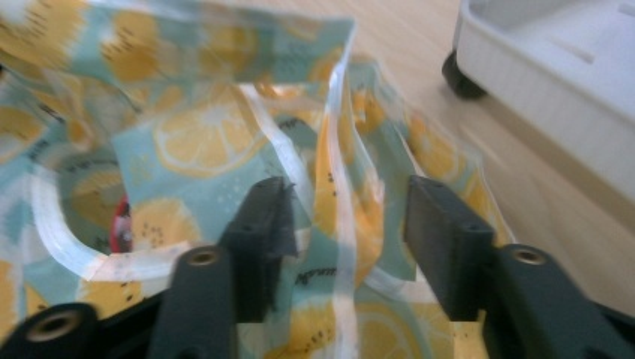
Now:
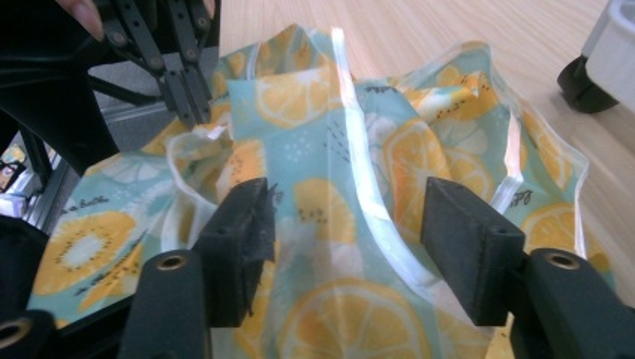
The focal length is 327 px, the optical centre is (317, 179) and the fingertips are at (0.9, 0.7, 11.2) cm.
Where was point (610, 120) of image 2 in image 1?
[490, 104]
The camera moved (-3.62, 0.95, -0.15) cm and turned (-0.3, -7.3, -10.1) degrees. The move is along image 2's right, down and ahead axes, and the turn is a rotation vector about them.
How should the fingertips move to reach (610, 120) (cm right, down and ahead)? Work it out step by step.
In image 1: (490, 104)
Lens distortion: small
With the camera's turn undone = (490, 104) rotated by (0.3, 7.3, 10.1) degrees = (560, 134)
Shift in x = 560 - 610 = -50 px
Pixels from centre = 560 - 317 = 243 px
Depth = (focal length * move right - pixels from centre * move ahead) / shift = (327 * (-3.62) - 243 * (-0.15)) / (-50) = (-1183.74 - (-36.45)) / (-50) = -1147.29 / (-50) = 22.9 cm
Right of the camera ~ 20.8 cm
Down from the camera ~ -4.2 cm
Offset = (right, down, depth) - fingertips = (20.8, -4.2, 22.9) - (0.9, 0.7, 11.2) = (19.9, -4.9, 11.7) cm
Between the fingers? no
